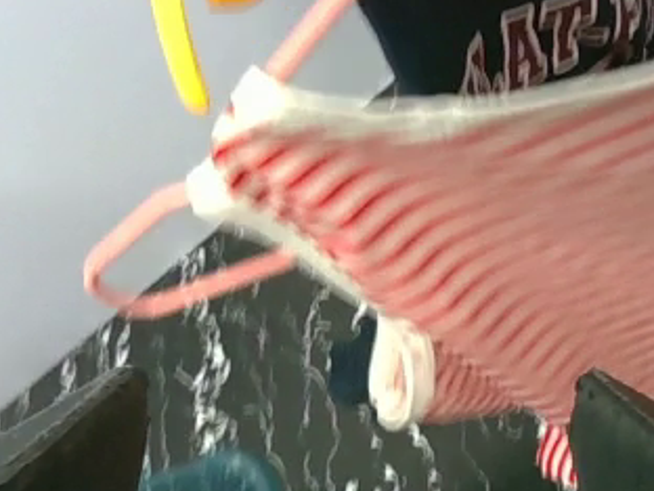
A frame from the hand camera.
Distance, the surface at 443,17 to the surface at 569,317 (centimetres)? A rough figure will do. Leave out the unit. 14
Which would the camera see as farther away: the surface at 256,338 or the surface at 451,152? surface at 256,338
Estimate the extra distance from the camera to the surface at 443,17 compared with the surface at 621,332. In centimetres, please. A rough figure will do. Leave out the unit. 6
